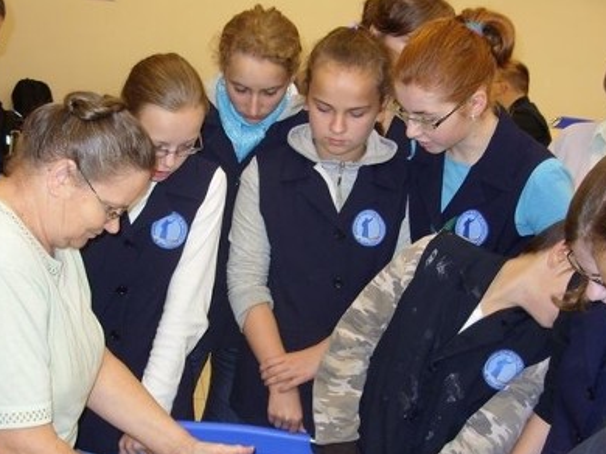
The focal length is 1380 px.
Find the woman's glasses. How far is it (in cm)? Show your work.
Position in the image: (423, 118)
Edges: (397, 115), (468, 100)
Size in pixels = √((468 − 397)² + (115 − 100)²) = 73 px
Real size ≈ 13.2 cm
Depth = focal length × real size / size in pixels = 1380 × 13.2 / 73 = 249.5 cm
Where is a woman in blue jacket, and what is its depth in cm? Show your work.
Position in the image: (314, 230)
Edges: (261, 423), (364, 31)
Size in pixels = √((364 − 261)² + (423 − 31)²) = 405 px
Real size ≈ 76.1 cm
Depth = focal length × real size / size in pixels = 1380 × 76.1 / 405 = 259.3 cm
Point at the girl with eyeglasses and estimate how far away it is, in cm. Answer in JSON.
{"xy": [154, 268], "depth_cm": 247.1}
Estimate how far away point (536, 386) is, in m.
2.233
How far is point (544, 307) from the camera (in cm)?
217.2
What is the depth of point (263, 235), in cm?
263.0
